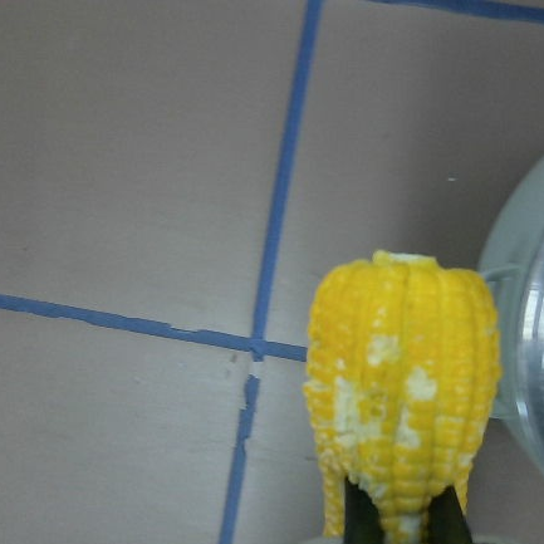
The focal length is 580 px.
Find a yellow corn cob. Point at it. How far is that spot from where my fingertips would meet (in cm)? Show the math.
Where the fingertips would meet: at (396, 512), depth ≈ 16.0 cm
Yellow corn cob: at (402, 363), depth ≈ 13.2 cm
Ahead = object depth - fingertip depth = 13.2 - 16.0 = -2.8 cm
Right of the fingertips ≈ -0.1 cm
Down from the fingertips ≈ -4.4 cm
Total distance = √(ahead² + right² + down²) = √((-2.8)² + (-0.1)² + (-4.4)²) = 5.2 cm
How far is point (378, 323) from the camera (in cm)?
13.3
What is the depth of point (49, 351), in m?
0.416
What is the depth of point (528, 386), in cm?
26.0
